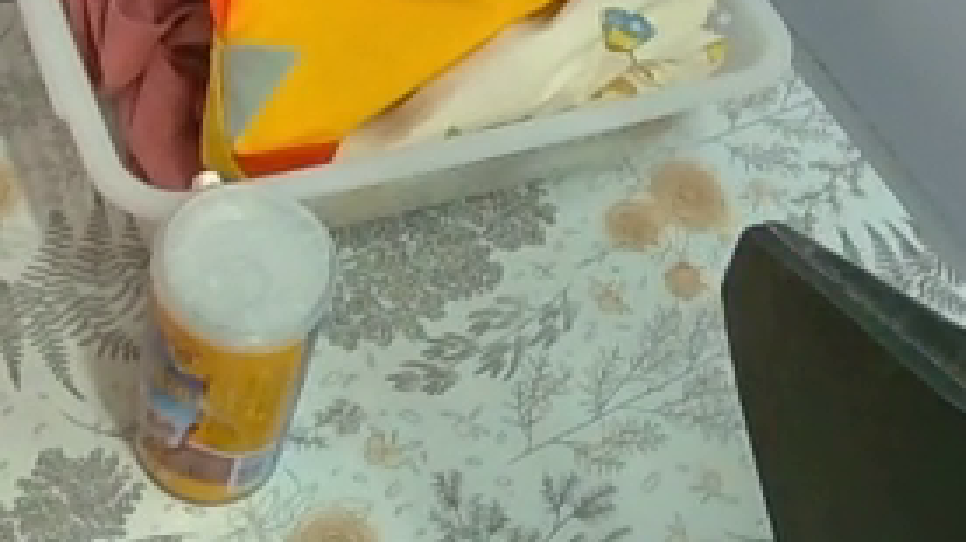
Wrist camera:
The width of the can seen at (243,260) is 56mm.
